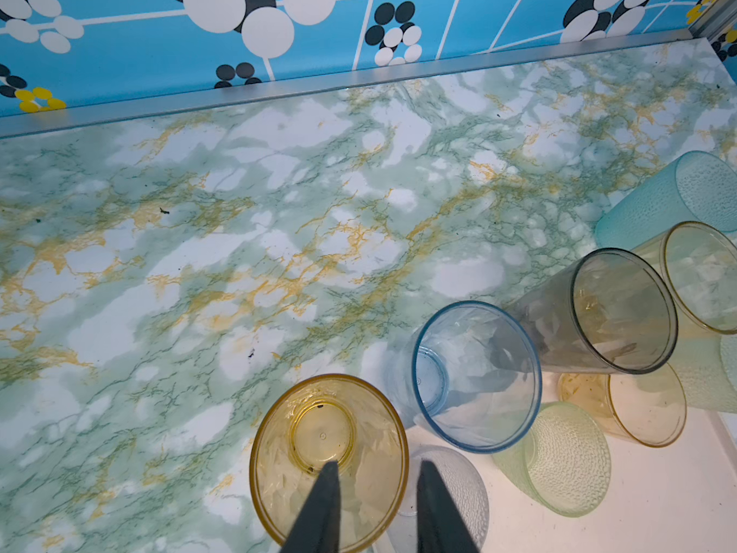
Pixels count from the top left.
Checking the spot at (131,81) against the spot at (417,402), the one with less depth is the spot at (417,402).
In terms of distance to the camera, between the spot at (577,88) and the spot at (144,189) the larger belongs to the spot at (577,88).
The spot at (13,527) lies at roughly 276 mm from the camera.
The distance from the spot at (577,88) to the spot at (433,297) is 361 mm.
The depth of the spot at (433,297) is 377 mm.
